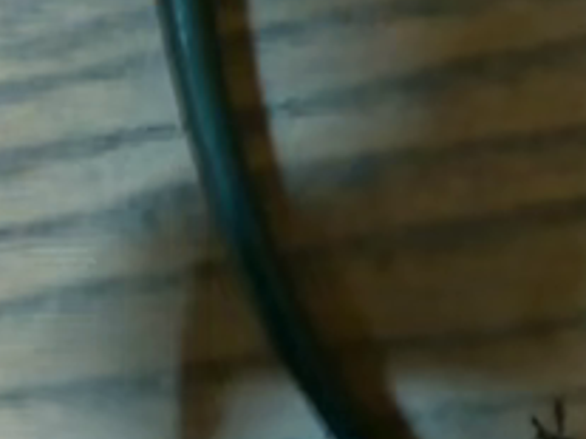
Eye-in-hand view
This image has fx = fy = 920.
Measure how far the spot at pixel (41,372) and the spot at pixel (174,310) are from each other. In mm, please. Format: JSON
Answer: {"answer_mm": 18}
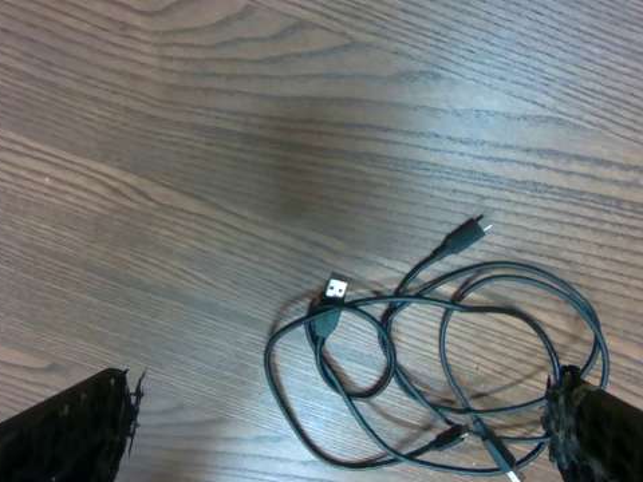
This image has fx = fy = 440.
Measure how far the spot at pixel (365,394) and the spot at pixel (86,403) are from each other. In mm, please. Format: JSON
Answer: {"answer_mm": 259}
